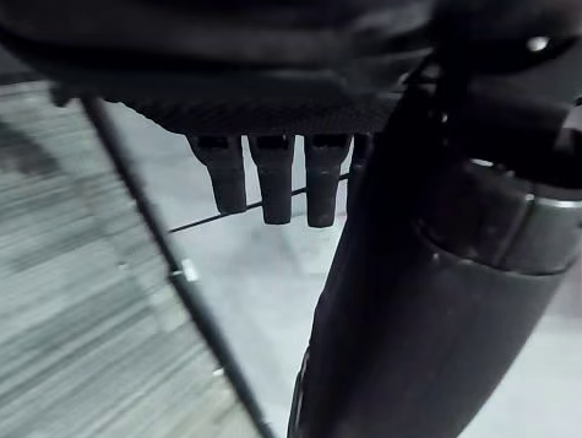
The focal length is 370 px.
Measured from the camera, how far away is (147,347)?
71.4 centimetres

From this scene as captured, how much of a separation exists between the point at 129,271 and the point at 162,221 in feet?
0.365

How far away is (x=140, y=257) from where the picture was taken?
743mm

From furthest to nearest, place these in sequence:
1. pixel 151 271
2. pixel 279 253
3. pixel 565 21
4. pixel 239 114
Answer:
pixel 151 271
pixel 279 253
pixel 239 114
pixel 565 21

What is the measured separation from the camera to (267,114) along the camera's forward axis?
65 millimetres

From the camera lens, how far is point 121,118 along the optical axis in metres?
0.685

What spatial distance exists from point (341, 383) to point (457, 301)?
0.097 feet

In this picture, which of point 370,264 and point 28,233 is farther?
point 28,233

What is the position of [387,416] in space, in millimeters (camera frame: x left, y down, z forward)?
(-17, 35, 62)

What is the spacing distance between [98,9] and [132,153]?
0.722 meters

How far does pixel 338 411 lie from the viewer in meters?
0.067

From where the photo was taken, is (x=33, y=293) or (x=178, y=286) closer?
(x=33, y=293)

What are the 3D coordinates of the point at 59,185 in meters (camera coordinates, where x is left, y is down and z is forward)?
(0.387, -0.053, 0.676)

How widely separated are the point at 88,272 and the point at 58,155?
0.675ft

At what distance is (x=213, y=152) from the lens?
14.0 cm

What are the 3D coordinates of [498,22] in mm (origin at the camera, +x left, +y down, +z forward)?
(-24, -23, 43)

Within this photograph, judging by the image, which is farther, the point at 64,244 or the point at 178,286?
the point at 178,286

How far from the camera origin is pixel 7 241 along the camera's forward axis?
609 millimetres

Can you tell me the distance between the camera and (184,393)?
29.28 inches

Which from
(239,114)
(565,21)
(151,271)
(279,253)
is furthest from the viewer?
(151,271)

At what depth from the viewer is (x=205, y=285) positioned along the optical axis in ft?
2.448

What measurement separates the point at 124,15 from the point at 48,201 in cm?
71.9

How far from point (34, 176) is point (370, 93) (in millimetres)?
735
